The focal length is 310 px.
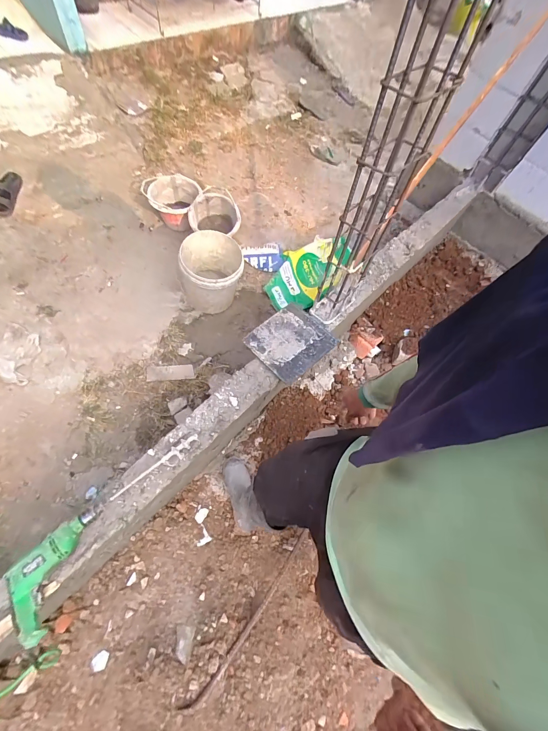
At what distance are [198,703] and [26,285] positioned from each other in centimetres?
168.8

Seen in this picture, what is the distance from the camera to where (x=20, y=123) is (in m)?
1.507

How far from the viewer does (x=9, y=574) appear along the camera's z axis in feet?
2.407

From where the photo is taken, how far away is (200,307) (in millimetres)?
1611

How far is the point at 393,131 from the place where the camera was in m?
0.852

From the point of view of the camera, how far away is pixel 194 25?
171.3 centimetres

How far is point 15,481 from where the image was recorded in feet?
3.888

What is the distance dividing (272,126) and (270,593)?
2.573 meters

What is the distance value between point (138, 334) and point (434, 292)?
1.655m

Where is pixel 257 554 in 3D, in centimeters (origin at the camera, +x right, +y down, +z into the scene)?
(-5.9, 67.6, 109.5)

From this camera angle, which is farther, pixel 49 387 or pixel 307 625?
pixel 49 387

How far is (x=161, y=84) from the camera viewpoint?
1.740 metres

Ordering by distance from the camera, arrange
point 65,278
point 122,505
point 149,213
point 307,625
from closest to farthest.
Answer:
point 122,505 < point 307,625 < point 65,278 < point 149,213

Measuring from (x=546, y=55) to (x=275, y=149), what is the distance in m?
1.498

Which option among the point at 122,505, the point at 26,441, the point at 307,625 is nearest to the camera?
the point at 122,505

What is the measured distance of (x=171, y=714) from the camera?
82.1 centimetres

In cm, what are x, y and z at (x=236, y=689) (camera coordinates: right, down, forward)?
(-10.5, 91.1, 86.0)

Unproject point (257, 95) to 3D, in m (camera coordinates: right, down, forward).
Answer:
(-0.100, -1.666, 1.887)

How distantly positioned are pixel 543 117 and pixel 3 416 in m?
3.057

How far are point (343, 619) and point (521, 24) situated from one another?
278.2 centimetres

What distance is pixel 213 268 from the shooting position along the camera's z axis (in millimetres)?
1617

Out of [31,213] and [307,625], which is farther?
[31,213]
